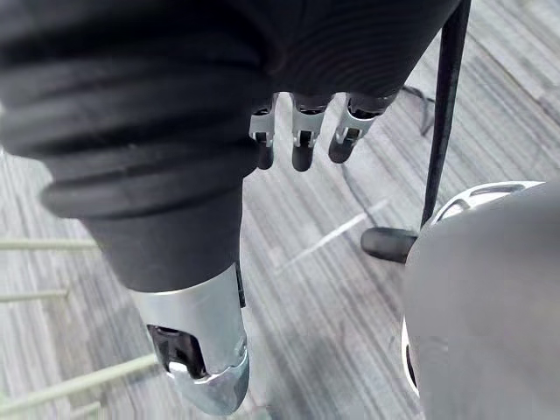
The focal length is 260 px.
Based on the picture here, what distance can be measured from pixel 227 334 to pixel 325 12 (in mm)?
89

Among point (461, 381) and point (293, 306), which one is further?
point (293, 306)

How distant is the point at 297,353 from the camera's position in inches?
23.26

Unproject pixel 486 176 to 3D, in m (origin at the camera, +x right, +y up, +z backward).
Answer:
(0.394, 0.081, -0.488)

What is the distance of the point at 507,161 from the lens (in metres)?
0.48

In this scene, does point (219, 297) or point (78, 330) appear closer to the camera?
point (219, 297)

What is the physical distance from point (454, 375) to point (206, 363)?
0.379 feet

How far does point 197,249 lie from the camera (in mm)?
64

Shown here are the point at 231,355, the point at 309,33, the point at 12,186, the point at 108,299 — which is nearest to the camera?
the point at 309,33

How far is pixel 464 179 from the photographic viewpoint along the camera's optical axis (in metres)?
0.50

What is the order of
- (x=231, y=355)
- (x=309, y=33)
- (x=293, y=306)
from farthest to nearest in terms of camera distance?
(x=293, y=306), (x=231, y=355), (x=309, y=33)

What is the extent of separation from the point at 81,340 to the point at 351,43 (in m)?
1.13

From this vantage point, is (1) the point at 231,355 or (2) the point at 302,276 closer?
(1) the point at 231,355

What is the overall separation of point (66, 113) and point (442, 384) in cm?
17.4

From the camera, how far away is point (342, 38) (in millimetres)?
64

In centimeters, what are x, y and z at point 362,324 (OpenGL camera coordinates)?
(18.3, -21.5, -54.4)

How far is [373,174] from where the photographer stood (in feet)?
1.90

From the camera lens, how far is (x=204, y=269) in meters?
0.07

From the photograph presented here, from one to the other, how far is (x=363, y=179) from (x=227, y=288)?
1.845ft

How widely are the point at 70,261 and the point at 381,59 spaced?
117.8 centimetres

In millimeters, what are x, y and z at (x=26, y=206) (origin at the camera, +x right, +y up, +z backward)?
(-1063, 56, -1122)

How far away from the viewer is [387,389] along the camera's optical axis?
511mm

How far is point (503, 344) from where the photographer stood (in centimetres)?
10.7
